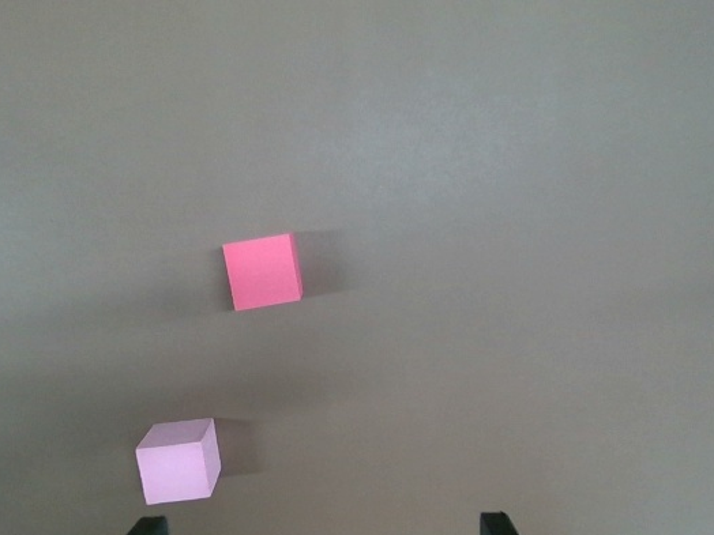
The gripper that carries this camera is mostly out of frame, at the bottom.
- Along the tool's pointing axis, how far past the tip is the pink block at [263, 266]?
- roughly 30.1 cm
- Which way should the end effector shift to line up with the pink block at [263, 266], left or right?
- left
- Please tell me how far I should go up or down in the gripper's frame to center on the pink block at [263, 266].
- up by 7.9 cm
